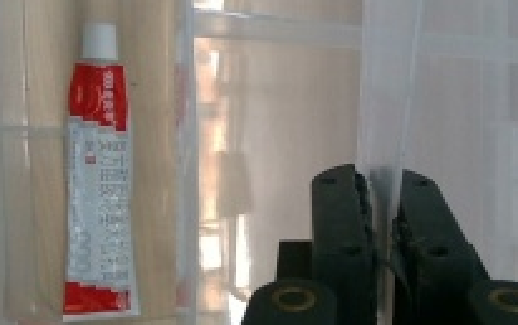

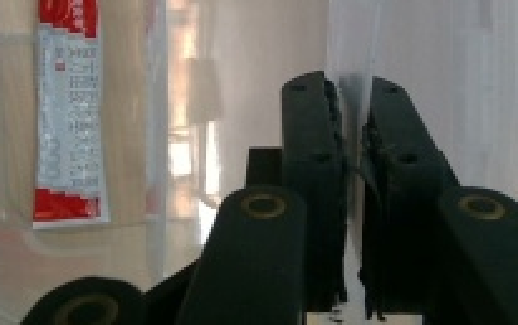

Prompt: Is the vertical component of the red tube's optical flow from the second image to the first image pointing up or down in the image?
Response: Down

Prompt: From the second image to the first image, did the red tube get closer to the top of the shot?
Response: No

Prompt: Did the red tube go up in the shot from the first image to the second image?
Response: Yes

